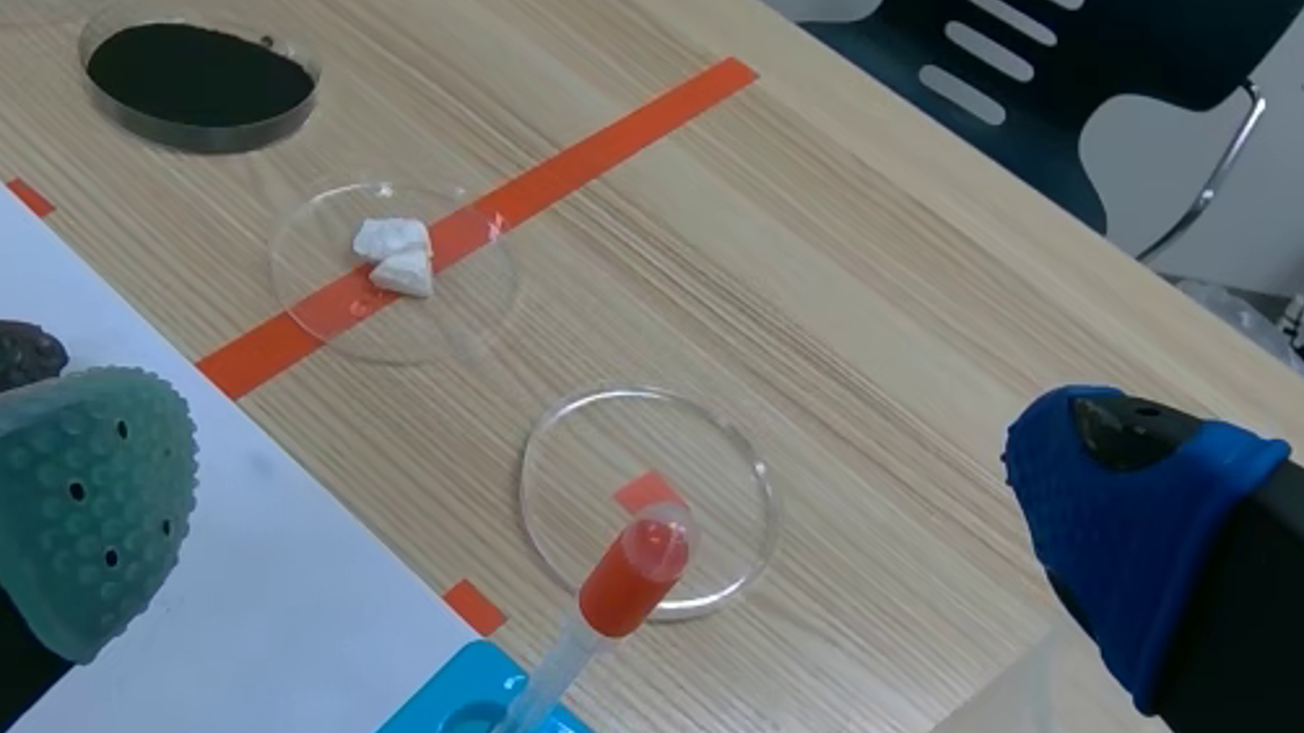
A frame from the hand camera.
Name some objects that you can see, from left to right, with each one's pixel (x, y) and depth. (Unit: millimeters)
clear petri dish: [315, 271]; 370 mm
white chalk piece: [377, 240]; 372 mm
white chalk piece: [409, 271]; 367 mm
clear petri dish: [593, 458]; 357 mm

